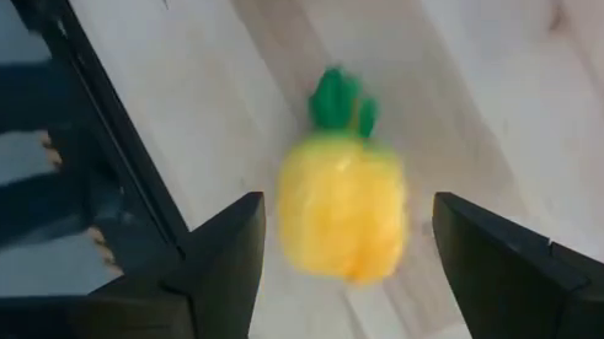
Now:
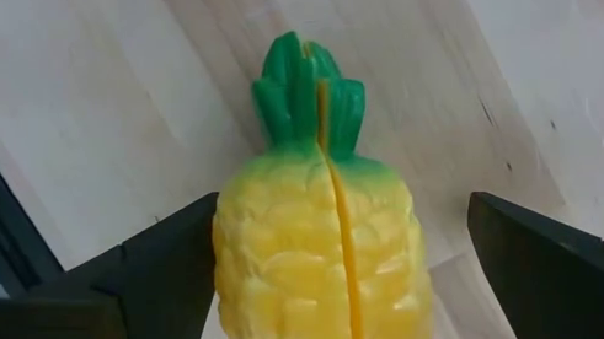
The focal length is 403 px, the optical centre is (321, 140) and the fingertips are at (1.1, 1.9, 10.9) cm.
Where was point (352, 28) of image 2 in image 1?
[373, 63]
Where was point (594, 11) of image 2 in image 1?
[534, 53]
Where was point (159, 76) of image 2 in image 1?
[248, 89]
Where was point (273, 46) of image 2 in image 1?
[324, 75]
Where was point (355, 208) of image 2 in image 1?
[371, 176]
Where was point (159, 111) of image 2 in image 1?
[247, 111]
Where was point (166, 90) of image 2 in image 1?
[252, 97]
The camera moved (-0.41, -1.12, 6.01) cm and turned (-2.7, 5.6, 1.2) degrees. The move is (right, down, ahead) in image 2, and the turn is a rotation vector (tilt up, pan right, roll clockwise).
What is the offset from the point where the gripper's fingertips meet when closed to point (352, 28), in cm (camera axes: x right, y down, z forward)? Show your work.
Same point in image 1: (373, 63)
Lens distortion: small
Without the rotation = (373, 63) rotated by (2.7, -5.6, -1.2) degrees = (332, 43)
Disparity in x = 332 - 352 = -20 px
Pixels from centre = 332 - 321 = 11 px
Depth = (focal length * move right - pixels from centre * move ahead) / disparity = (403 * (-0.41) - 11 * 6.01) / (-20) = (-165.23 - 66.11) / (-20) = -231.34 / (-20) = 11.6 cm
Right of the camera = (x - centre x) * depth / focal length = (352 - 321) * 11.6 / 403 = 0.9 cm
Down from the camera = (y - centre y) * depth / focal length = (28 - 140) * 11.6 / 403 = -3.2 cm
Offset = (right, down, depth) - fingertips = (0.9, -3.2, 11.6) - (1.1, 1.9, 10.9) = (-0.2, -5.1, 0.7) cm
Is that point where the fingertips would close? no
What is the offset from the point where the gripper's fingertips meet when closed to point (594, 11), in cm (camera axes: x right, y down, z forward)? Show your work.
Same point in image 1: (534, 53)
Lens distortion: small
Without the rotation = (534, 53) rotated by (2.7, -5.6, -1.2) degrees = (486, 33)
Disparity in x = 486 - 594 = -108 px
Pixels from centre = 486 - 321 = 165 px
Depth = (focal length * move right - pixels from centre * move ahead) / disparity = (403 * (-0.41) - 165 * 6.01) / (-108) = (-165.23 - 991.65) / (-108) = -1156.88 / (-108) = 10.7 cm
Right of the camera: about 7.4 cm
Down from the camera: about -3.5 cm
Offset = (right, down, depth) - fingertips = (7.4, -3.5, 10.7) - (1.1, 1.9, 10.9) = (6.3, -5.4, -0.2) cm
Is that point where the fingertips would close? no
